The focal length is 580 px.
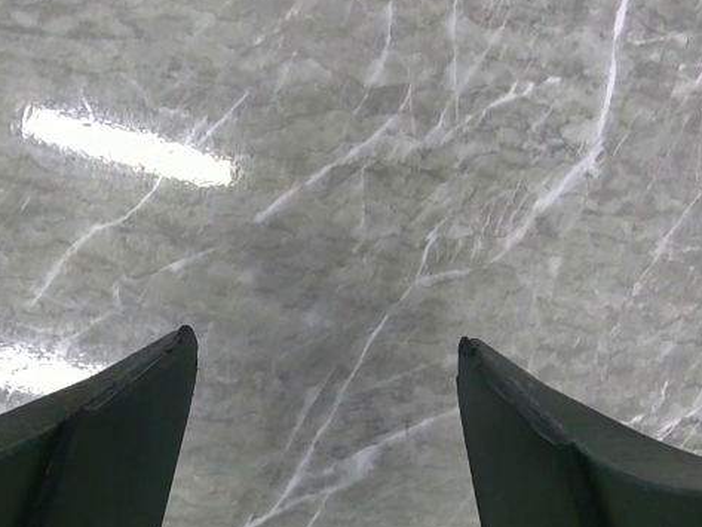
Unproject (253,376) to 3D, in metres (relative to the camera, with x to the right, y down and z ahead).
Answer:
(-0.046, 0.053, 0.273)

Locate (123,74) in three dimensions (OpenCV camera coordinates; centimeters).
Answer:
(-9.7, -8.0, 24.8)

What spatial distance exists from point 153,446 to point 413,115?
20.7 centimetres

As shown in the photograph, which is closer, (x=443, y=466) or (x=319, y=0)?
(x=319, y=0)

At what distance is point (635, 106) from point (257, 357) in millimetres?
235

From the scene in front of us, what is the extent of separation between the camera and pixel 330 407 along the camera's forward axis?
283 millimetres

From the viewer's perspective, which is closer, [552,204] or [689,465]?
[689,465]

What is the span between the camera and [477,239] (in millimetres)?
294

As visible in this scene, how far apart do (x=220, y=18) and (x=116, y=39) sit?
1.77 inches

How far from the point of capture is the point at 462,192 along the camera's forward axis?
28.9 centimetres

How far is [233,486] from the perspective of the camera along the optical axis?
27.6cm

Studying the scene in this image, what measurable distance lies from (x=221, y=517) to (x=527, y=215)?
21.3 centimetres

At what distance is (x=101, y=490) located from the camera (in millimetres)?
93

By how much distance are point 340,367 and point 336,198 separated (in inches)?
3.22

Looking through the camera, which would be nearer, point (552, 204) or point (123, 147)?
point (123, 147)

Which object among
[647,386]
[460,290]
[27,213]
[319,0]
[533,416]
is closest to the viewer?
[533,416]

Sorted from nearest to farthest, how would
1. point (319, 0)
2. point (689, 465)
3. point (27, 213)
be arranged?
point (689, 465), point (27, 213), point (319, 0)

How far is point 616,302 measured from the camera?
31.6cm

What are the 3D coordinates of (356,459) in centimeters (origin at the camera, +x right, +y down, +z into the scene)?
(0.3, 9.9, 28.9)

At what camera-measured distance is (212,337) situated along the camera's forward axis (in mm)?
267

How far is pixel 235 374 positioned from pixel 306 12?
16.9cm

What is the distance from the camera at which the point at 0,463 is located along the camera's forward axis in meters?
0.068

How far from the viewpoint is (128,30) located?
247 mm
